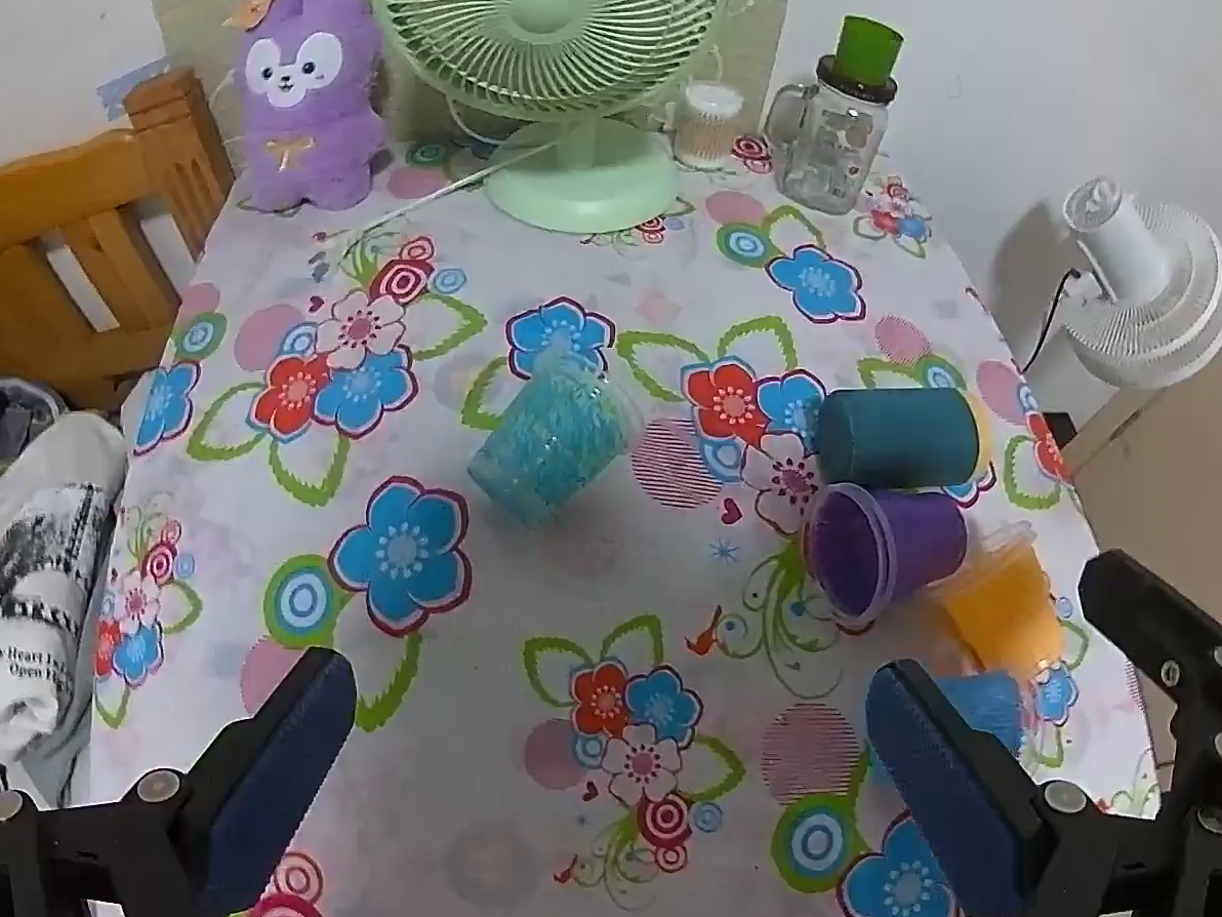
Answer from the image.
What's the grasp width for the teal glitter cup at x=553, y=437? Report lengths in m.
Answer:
Probably around 0.060 meters.
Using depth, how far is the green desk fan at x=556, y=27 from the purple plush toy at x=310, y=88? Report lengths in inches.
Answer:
Around 9.6 inches, point to point.
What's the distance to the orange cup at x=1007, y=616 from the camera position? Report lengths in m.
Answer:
I'd say 0.300 meters.
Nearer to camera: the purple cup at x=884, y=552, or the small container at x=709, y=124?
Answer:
The purple cup, by the look of it.
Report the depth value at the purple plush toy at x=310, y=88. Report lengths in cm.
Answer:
Around 40.2 centimeters.
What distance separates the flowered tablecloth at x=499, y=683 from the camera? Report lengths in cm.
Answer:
Looks like 31.7 centimeters.
